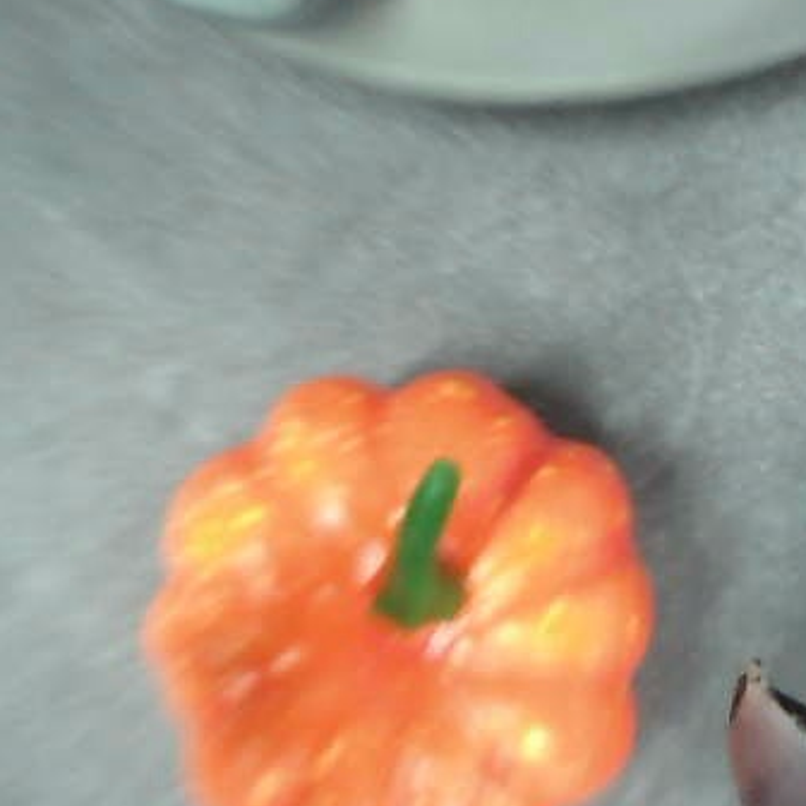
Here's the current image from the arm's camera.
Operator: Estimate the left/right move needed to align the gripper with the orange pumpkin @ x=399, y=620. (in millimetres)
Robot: For the orange pumpkin @ x=399, y=620: 6 millimeters right.
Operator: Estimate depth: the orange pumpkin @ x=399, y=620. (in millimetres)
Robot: Approximately 159 millimeters.
